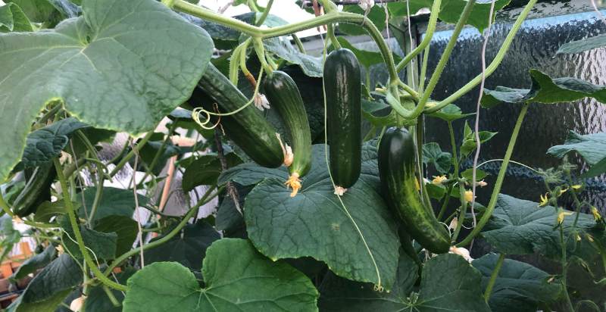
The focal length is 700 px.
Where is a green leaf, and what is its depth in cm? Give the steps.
Position in the image: (327, 221)
Opposite edges: (236, 180), (398, 242)
Size in the image = √((398 − 236)² + (242 − 180)²) = 173 px
Physical size ≈ 19.1 cm
Distance from the camera = focal length × physical size / size in the image = 700 × 19.1 / 173 = 77.3 cm
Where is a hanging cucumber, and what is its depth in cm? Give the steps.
Position in the image: (343, 118)
Opposite edges: (342, 48), (345, 191)
Size in the image = √((345 − 342)² + (191 − 48)²) = 143 px
Physical size ≈ 15.9 cm
Distance from the camera = focal length × physical size / size in the image = 700 × 15.9 / 143 = 77.8 cm
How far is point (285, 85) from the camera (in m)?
0.786
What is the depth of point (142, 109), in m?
0.609
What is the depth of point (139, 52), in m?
0.632
